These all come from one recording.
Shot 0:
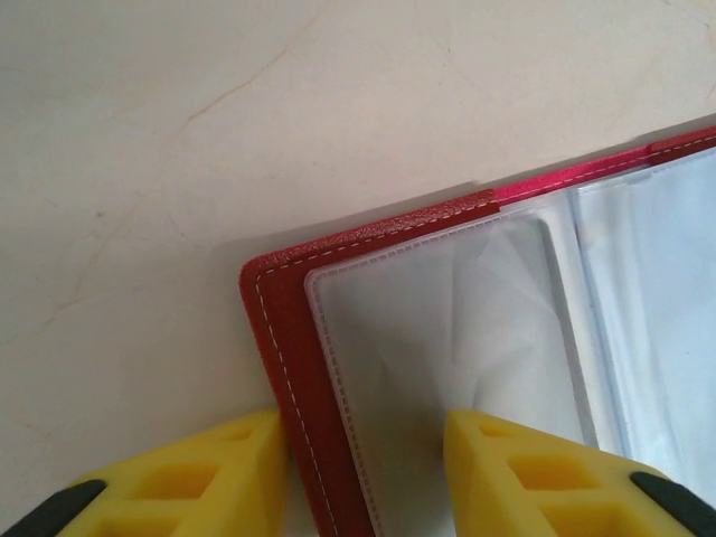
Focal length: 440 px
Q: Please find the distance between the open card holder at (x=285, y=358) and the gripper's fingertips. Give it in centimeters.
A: About 2.4 cm
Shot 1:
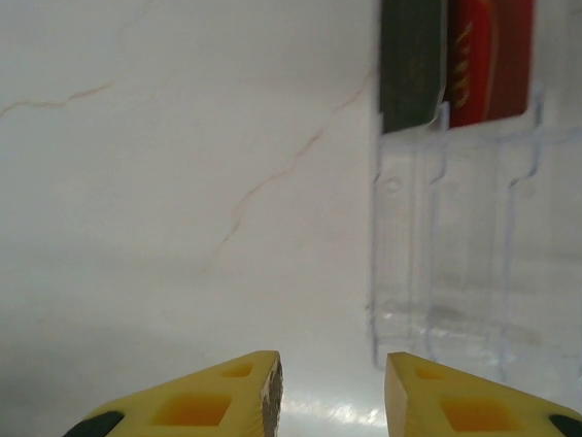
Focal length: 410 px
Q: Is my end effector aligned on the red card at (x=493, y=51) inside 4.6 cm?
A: Nope
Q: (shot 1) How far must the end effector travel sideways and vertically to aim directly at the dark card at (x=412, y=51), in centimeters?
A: 3.3 cm to the right, 6.2 cm up
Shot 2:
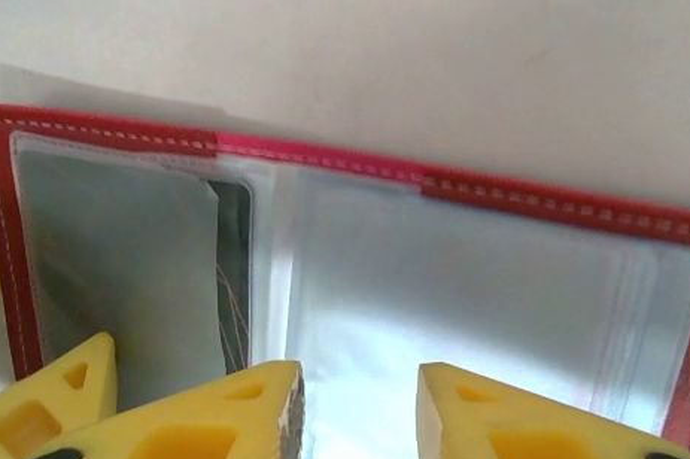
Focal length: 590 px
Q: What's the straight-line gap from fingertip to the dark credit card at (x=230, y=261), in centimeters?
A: About 4.5 cm
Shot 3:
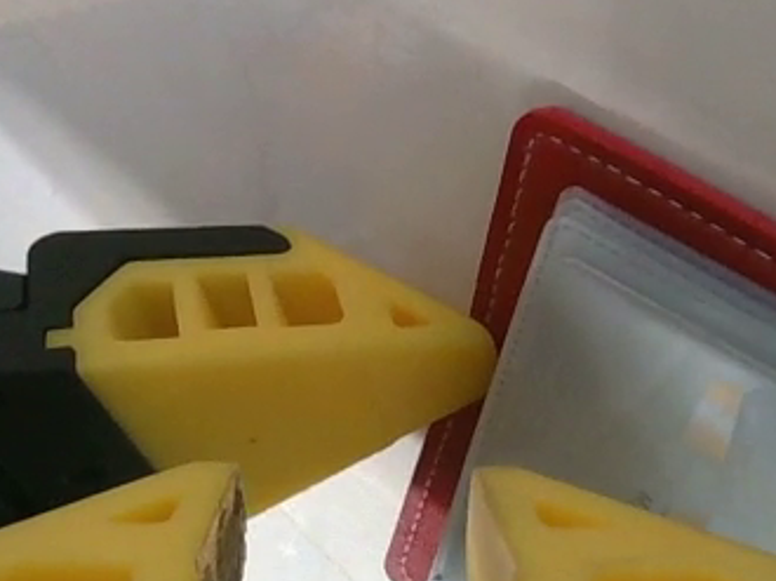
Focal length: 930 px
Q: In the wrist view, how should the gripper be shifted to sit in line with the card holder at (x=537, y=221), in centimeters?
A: 2.6 cm to the right, 0.7 cm up
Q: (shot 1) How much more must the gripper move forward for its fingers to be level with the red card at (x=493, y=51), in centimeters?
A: About 7.9 cm
